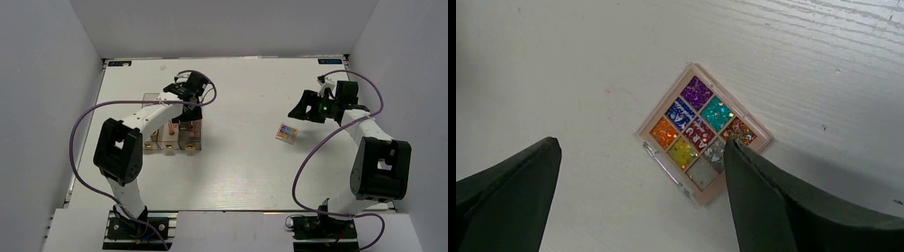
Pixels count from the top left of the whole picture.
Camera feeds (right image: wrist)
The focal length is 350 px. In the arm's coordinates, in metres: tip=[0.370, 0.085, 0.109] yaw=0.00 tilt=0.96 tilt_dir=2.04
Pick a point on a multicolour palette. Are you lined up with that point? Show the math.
Multicolour palette: pixel (703, 131)
Going straight down, the gripper lands at: (723, 125)
Offset right in the picture ≈ -0.012 m
Offset up in the picture ≈ -0.005 m
Picture right, in the arm's axes = (cos(yaw), sin(yaw)) = (cos(0.00), sin(0.00)) = (1.000, 0.000)
Picture up, in the arm's axes = (-sin(yaw), cos(yaw)) = (0.000, 1.000)
Move = offset right * picture right + offset up * picture up = -0.012 * (1.000, 0.000) + (-0.005) * (0.000, 1.000) = (-0.012, -0.005) m
Target = tip + move = (0.370, 0.085) + (-0.012, -0.005) = (0.358, 0.080) m
Length of the move = sqrt((-0.012)^2 + (-0.005)^2) = 0.013 m
Lined up (within 0.02 m)? 0.013 < 0.02, so yes
